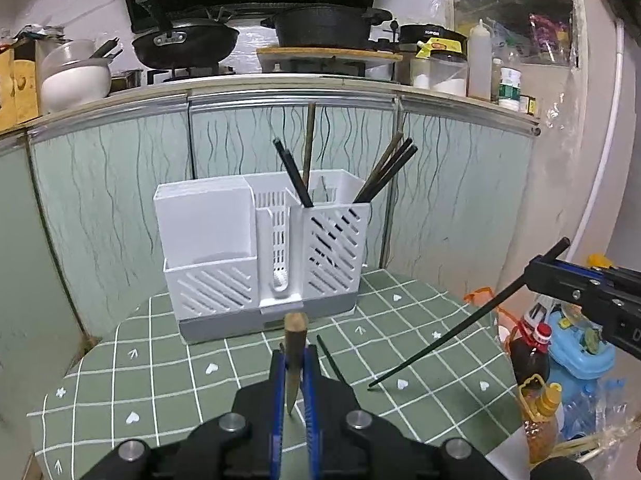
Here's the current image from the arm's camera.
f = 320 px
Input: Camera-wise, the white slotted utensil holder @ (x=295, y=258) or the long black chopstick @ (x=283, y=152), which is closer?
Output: long black chopstick
